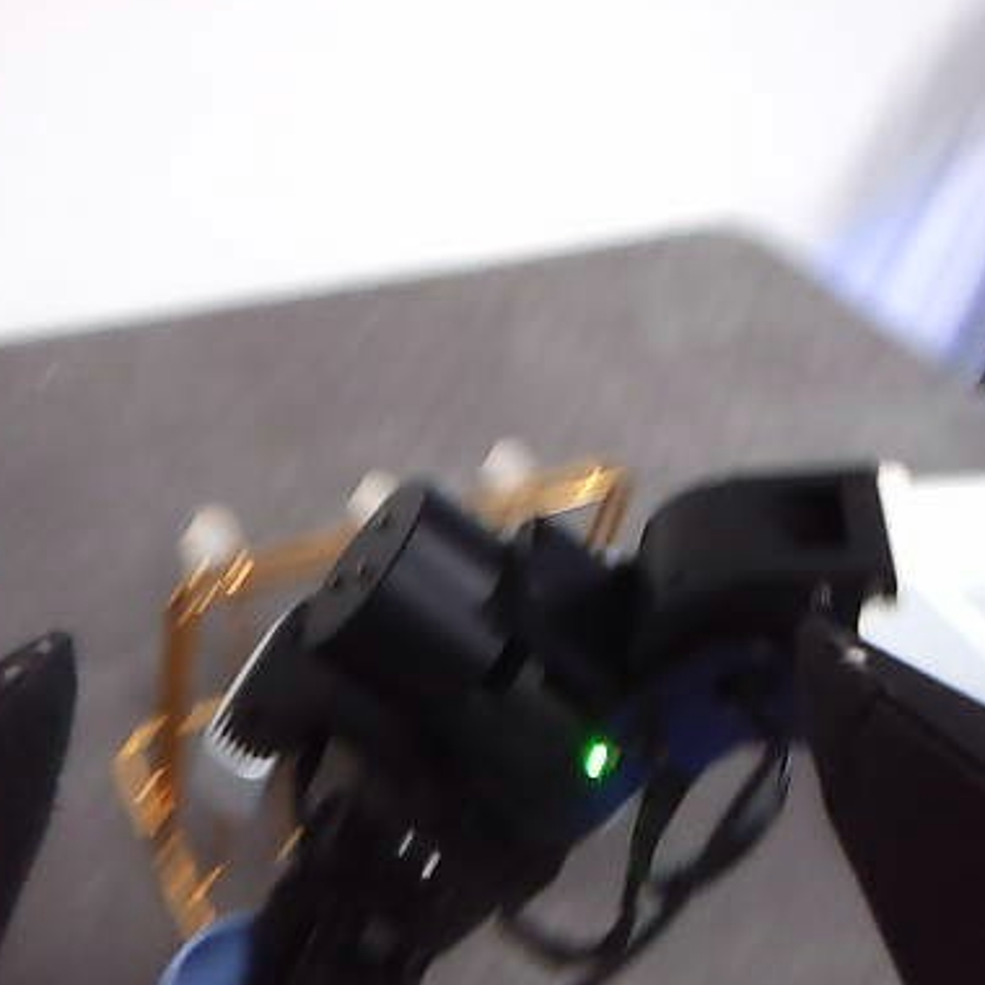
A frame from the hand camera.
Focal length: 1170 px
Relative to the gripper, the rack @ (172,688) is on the left.
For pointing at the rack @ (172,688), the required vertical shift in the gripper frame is down.
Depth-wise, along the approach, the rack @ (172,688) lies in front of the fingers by 327 millimeters.
